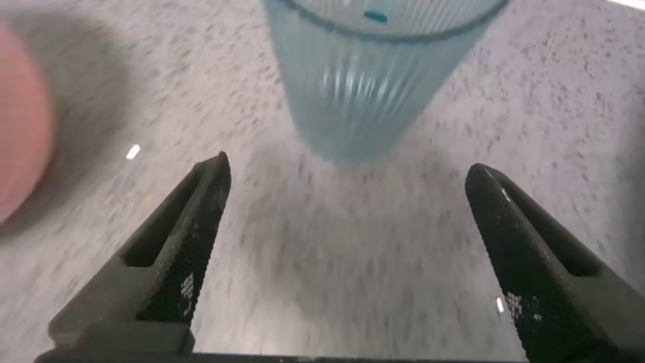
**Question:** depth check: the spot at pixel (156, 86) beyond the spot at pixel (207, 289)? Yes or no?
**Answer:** yes

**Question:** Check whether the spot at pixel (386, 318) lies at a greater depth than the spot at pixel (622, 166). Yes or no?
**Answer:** no

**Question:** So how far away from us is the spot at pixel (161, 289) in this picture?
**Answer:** 75 mm

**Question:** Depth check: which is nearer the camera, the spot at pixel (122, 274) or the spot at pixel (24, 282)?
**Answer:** the spot at pixel (122, 274)

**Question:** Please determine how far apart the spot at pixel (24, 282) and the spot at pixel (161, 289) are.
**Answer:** 146 mm

